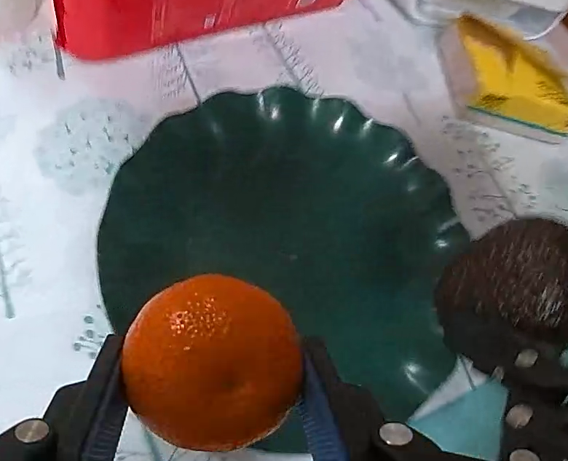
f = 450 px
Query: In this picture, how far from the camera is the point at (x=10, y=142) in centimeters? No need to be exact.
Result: roughly 28 cm
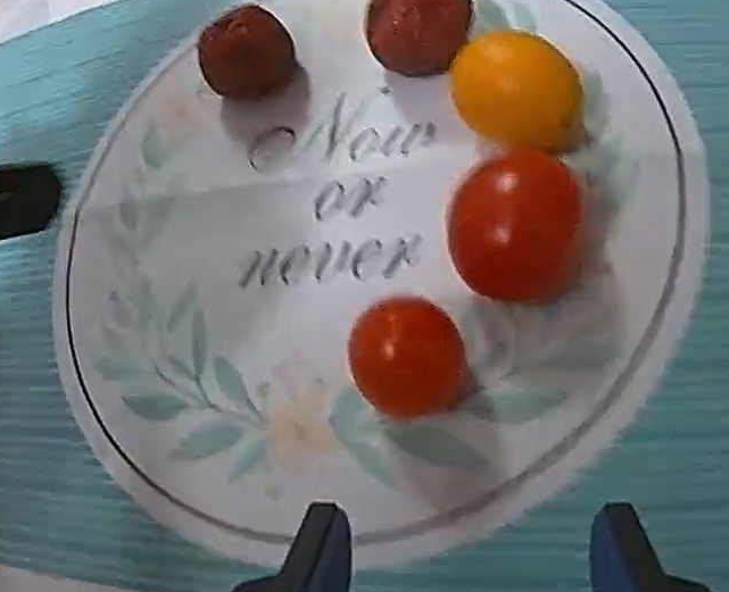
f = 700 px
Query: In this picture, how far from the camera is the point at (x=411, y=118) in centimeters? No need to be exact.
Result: roughly 20 cm
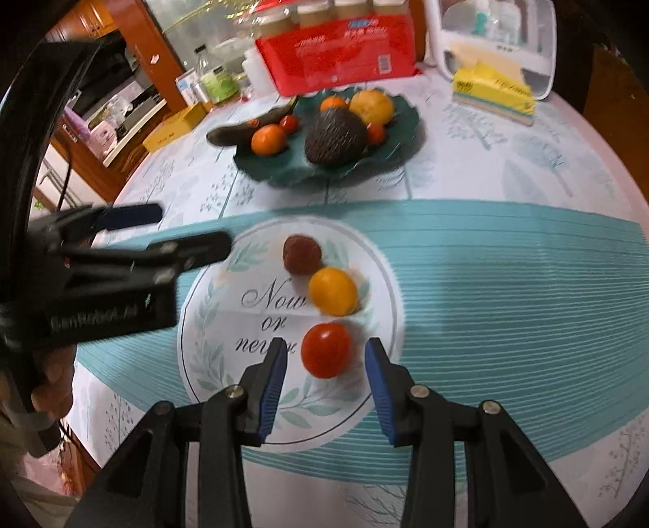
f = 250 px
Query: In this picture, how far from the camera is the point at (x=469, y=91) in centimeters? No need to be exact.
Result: roughly 24 cm
